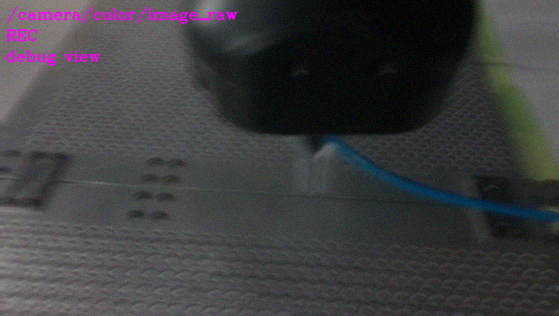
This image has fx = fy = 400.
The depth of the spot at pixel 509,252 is 49.2 centimetres.
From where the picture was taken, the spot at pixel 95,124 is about 62.6 centimetres away.
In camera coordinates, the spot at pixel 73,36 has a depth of 77.9 centimetres.
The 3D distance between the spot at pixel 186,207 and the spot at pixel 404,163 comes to 31.3 centimetres.
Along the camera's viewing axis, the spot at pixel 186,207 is 52.8 centimetres out.
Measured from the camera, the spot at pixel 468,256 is 48.8 centimetres away.
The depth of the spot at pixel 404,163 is 58.1 centimetres.
